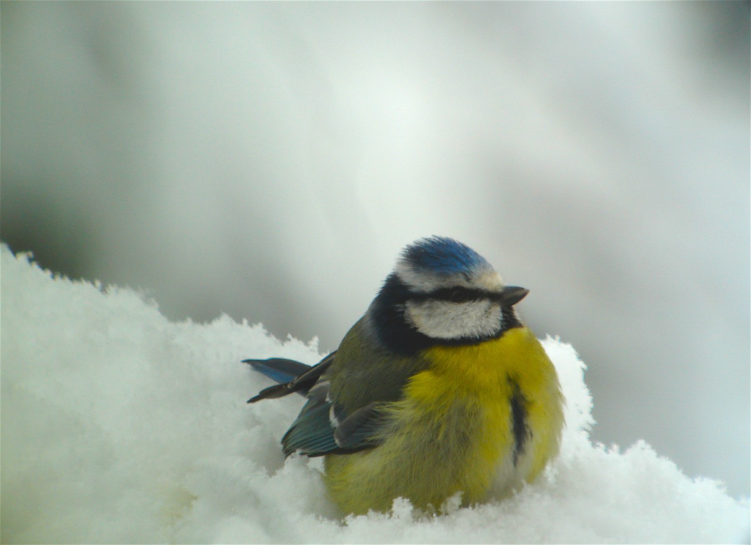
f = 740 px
Seen from the camera, the bird located at (427, 391) lies at a depth of 13.5 centimeters.
The span of the bird located at (427, 391) from edge to edge is 5.2 centimeters.
